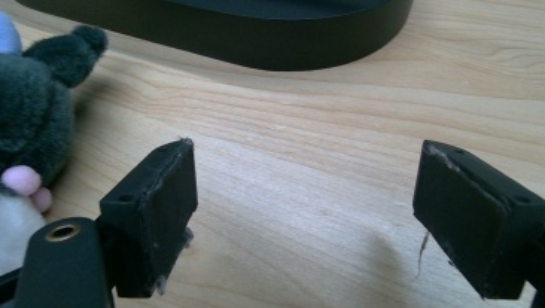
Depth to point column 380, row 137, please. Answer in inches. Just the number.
5.5
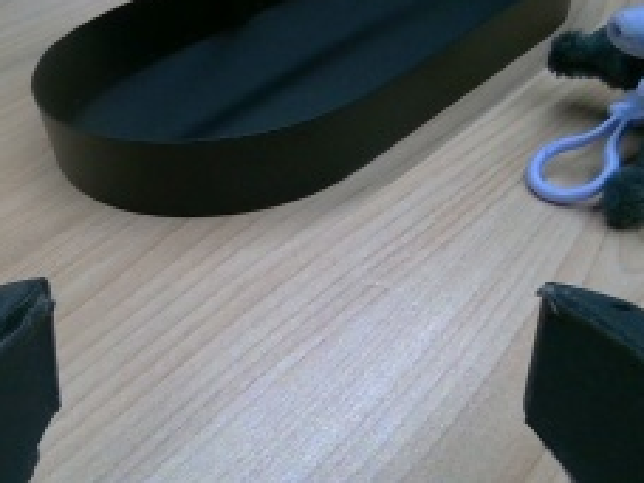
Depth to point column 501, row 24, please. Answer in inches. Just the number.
10.7
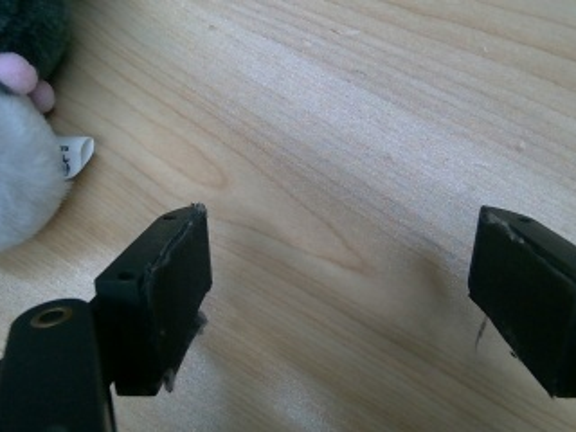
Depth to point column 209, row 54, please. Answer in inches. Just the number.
5.0
